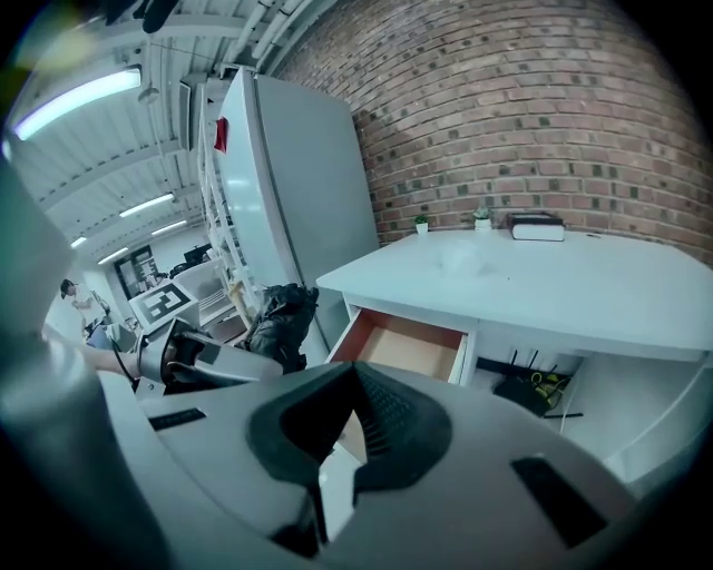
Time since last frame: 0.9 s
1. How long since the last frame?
0.9 s
2. What's the range from the camera to the point at (277, 316), in mm? Leave out the unit.
210
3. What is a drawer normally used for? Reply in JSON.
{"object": "drawer", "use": "storing things"}
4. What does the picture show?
A fisheye view past a gripper shows a white desk with an open drawer, beside a tall grey cabinet or fridge and a brick wall.
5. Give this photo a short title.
Robot gripper by a white desk
6. Depth check: which is nearer the camera, the drawer at (407, 349) or point (334, 314)?
drawer at (407, 349)
7. Can you tell me whether point (359, 184) or point (301, 248) is closer to the camera?
point (301, 248)
